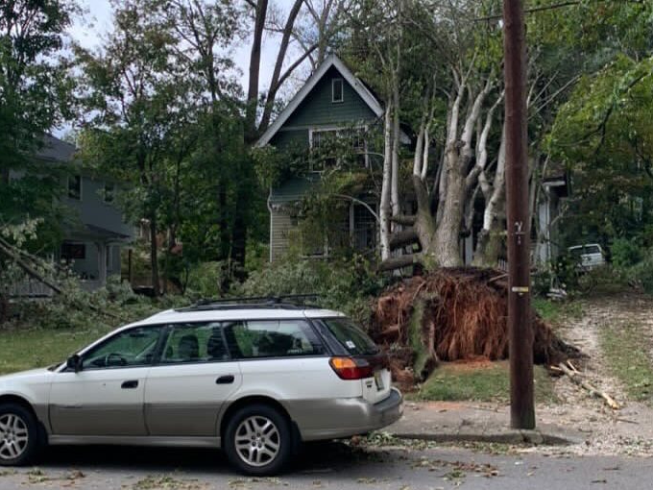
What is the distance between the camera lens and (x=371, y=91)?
1014 inches

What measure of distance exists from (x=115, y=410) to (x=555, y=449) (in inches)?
185

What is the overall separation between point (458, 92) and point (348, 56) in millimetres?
3676

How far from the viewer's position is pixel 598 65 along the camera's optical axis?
21519 millimetres

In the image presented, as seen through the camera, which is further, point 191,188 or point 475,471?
point 191,188

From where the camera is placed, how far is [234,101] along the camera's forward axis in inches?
1175

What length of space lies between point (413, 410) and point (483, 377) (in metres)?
1.91

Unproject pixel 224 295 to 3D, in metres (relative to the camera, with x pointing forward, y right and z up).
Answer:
(24.21, -2.98, -1.47)

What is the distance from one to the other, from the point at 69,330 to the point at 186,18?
14.5 metres

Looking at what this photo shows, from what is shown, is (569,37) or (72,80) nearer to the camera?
(569,37)

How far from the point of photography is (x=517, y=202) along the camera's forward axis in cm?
963

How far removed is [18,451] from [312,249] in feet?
55.2

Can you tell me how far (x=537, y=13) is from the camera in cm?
1646

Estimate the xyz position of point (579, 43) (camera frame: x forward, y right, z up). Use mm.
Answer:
(18506, 5612, 4463)

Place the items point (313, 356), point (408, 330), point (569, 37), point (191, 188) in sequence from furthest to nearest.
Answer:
point (191, 188)
point (569, 37)
point (408, 330)
point (313, 356)

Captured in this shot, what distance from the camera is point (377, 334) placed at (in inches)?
562

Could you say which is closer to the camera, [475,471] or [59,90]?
[475,471]

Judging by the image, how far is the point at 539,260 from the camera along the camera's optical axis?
2403cm

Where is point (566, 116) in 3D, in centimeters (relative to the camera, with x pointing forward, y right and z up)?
(1797, 516, 276)

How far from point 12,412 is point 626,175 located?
81.4 feet

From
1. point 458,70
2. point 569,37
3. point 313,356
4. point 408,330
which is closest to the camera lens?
point 313,356

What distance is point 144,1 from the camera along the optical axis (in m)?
30.0

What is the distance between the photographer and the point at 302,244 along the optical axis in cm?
2493
